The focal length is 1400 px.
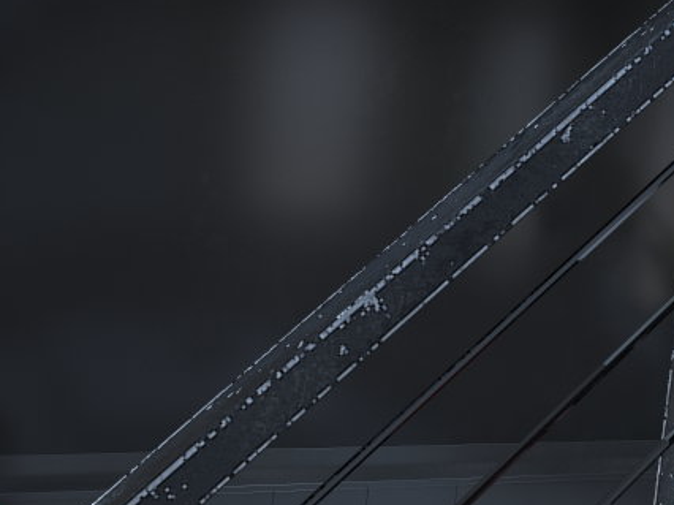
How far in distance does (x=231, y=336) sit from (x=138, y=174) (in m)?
0.63

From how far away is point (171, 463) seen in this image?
0.83 metres

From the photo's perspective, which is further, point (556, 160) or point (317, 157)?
point (317, 157)

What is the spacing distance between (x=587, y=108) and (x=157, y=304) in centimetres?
395

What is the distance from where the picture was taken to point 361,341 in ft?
2.80

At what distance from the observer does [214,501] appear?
15.9ft

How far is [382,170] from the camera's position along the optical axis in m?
4.87

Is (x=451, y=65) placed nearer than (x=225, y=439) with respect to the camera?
No

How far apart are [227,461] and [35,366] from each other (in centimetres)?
392

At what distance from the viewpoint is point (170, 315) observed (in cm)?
475

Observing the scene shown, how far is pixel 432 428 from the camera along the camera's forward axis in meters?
5.13

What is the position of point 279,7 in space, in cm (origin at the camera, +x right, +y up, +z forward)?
(-20, 81, 465)

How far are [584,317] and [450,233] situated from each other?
14.6 feet

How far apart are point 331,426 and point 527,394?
2.45 feet

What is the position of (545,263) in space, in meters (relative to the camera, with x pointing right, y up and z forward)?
(0.76, -0.04, 5.14)

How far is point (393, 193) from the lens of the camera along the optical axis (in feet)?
16.1

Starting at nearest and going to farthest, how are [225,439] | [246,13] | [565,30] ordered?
[225,439], [246,13], [565,30]

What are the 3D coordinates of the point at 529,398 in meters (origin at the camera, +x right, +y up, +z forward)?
(0.71, -0.53, 5.23)

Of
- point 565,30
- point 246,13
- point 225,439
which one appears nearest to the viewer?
point 225,439

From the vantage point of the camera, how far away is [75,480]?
4772 mm

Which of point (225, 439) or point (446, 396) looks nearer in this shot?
point (225, 439)

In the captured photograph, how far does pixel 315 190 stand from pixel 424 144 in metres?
0.42

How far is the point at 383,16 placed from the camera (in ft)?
15.6
